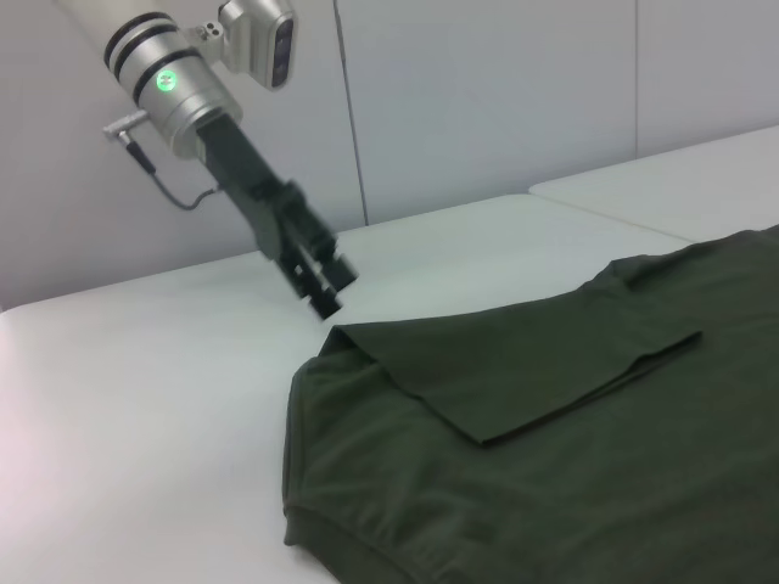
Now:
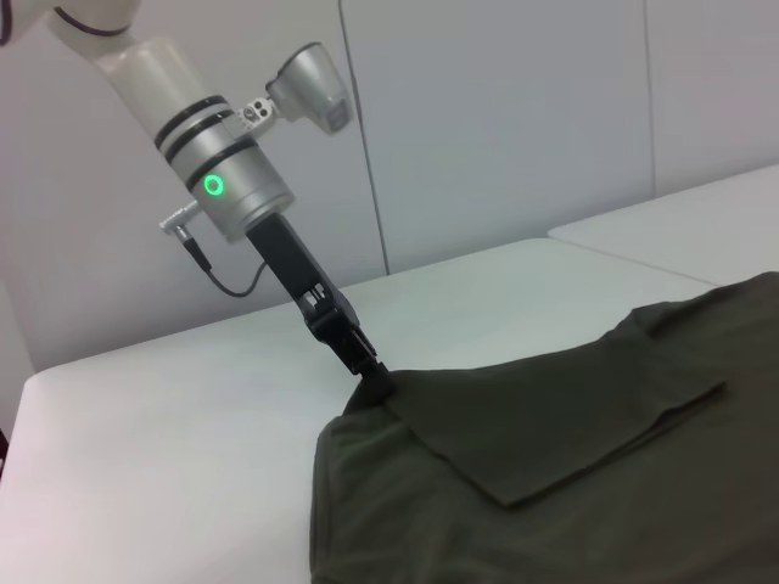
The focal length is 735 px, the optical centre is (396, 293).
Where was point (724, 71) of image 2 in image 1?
[711, 32]
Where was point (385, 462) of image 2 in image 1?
[360, 401]
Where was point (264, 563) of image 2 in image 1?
[236, 494]
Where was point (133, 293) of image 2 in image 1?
[105, 234]
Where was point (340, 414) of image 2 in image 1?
[316, 355]
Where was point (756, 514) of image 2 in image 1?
[727, 453]
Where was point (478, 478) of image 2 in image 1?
[453, 417]
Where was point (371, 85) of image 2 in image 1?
[355, 29]
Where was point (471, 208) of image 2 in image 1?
[453, 162]
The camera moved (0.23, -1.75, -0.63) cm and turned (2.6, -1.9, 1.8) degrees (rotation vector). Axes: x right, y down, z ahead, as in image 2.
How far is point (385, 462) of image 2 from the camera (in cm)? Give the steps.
Same point in image 1: (360, 401)
Lens distortion: small
Without the rotation = (360, 401) rotated by (-2.6, 1.9, -1.8) degrees = (388, 436)
Parallax in y = 436 - 462 = -26 px
Pixels from centre = 436 - 293 = 143 px
Depth = (focal length * move down - pixels from centre * move ahead) / parallax = (735 * (-1.75) - 143 * (-0.63)) / (-26) = (-1286.25 - (-90.09)) / (-26) = -1196.16 / (-26) = 46.0 cm
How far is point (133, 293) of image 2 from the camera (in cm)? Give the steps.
Same point in image 1: (105, 234)
Lens distortion: small
Without the rotation = (105, 234) rotated by (-2.6, 1.9, -1.8) degrees = (132, 277)
Parallax in y = 277 - 293 = -16 px
Pixels from centre = 277 - 293 = -16 px
Depth = (focal length * move down - pixels from centre * move ahead) / parallax = (735 * (-1.75) - (-16) * (-0.63)) / (-16) = (-1286.25 - 10.08) / (-16) = -1296.33 / (-16) = 81.0 cm
